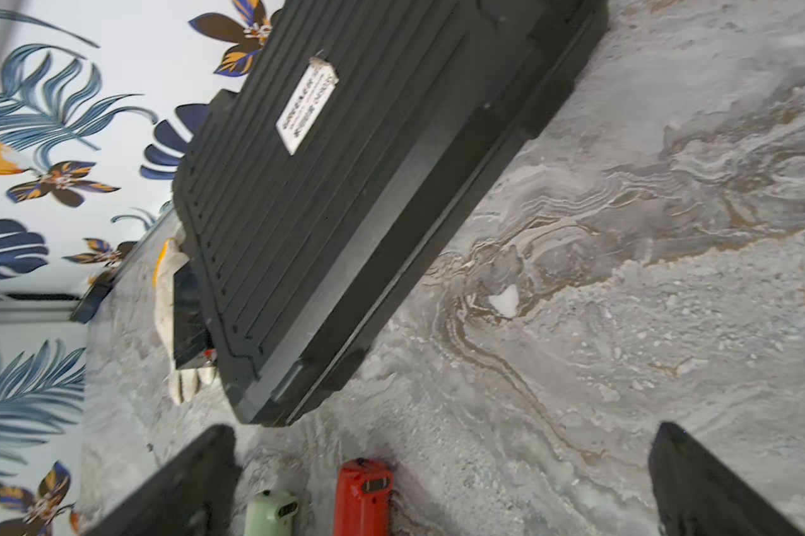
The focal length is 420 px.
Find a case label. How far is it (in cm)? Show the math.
Location: (320, 78)
Endpoints: (284, 144), (328, 62)
Span in pixels = √((328 - 284)² + (144 - 62)²) = 93 px
Actual span ≈ 6.6 cm
Distance from the camera = focal length × actual span / span in pixels = 420 × 6.6 / 93 = 29.8 cm
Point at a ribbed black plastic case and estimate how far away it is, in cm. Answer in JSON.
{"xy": [450, 2], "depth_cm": 23.4}
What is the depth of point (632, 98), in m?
0.24
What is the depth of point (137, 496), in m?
0.07
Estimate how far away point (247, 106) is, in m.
0.36
